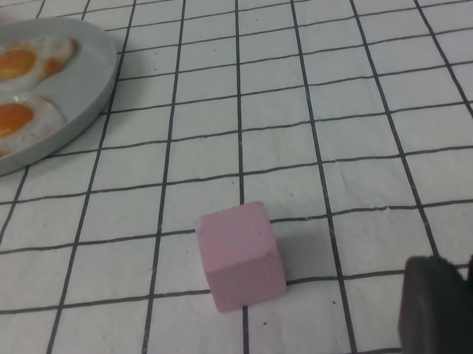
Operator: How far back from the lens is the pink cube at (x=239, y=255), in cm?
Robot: Approximately 24.3 centimetres.
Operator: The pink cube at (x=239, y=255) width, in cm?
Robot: Approximately 3.4 centimetres.
